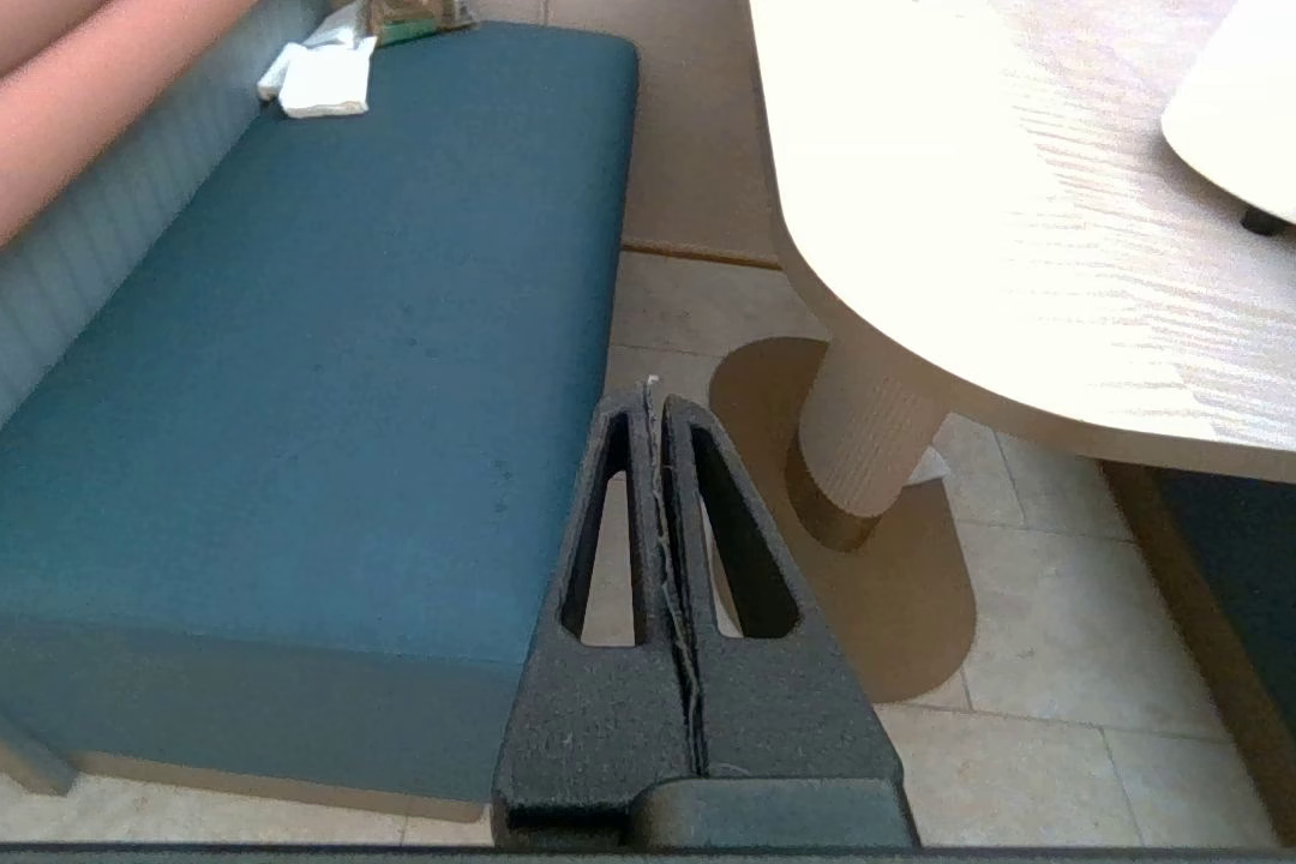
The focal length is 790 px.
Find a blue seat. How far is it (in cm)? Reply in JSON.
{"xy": [221, 571], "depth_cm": 60.9}
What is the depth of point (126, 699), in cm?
70.1
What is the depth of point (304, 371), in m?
0.755
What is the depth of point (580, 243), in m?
0.929
